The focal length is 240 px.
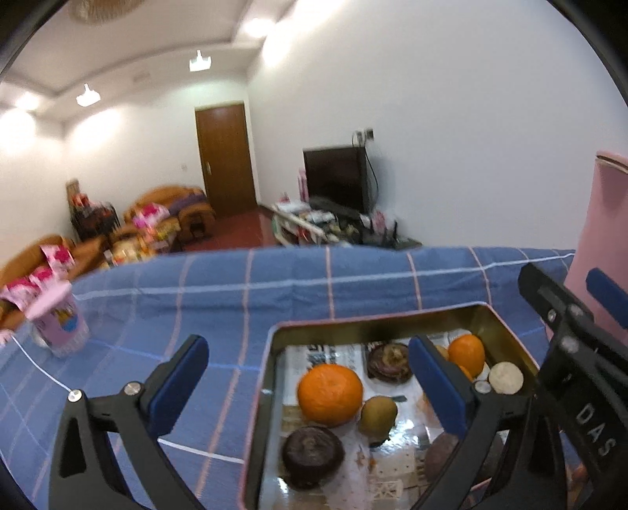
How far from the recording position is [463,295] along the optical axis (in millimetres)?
218

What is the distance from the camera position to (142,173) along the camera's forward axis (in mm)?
3153

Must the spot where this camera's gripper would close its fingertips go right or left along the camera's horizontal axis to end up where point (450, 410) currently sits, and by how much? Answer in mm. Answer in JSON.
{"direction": "right", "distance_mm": 49}

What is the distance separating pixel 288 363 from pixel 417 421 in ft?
0.39

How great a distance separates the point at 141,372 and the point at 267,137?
3640 millimetres

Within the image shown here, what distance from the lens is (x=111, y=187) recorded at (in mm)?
2935

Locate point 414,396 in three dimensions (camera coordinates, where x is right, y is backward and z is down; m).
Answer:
(0.087, -0.161, 0.103)

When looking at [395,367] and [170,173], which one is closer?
[395,367]

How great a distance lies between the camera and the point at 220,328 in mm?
244

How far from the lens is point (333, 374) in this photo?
156 mm

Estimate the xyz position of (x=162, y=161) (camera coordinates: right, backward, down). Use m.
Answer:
(-2.456, -3.251, -1.818)

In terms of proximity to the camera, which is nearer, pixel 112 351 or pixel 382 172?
pixel 112 351

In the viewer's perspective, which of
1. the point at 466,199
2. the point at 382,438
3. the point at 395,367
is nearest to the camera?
the point at 382,438

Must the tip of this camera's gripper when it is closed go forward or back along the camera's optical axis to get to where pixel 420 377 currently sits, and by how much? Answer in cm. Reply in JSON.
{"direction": "back", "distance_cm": 4.2}

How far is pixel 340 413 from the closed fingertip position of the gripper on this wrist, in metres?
0.07

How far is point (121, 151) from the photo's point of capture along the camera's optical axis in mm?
2811

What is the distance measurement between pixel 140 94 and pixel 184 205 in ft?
8.04

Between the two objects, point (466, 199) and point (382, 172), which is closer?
point (466, 199)

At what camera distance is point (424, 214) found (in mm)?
1205

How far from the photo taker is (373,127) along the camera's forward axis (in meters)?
1.33

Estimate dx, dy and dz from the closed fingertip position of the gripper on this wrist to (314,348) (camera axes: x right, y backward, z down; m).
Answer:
(0.007, -0.078, 0.037)

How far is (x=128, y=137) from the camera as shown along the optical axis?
9.165 feet

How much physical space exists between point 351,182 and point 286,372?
4.866 ft

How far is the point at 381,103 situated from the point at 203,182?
3446 mm

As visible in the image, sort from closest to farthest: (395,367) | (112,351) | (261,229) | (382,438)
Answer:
(382,438), (395,367), (112,351), (261,229)

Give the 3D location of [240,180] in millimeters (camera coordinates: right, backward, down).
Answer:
(-1208, -4045, -1600)

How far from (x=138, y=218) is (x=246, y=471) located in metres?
3.64
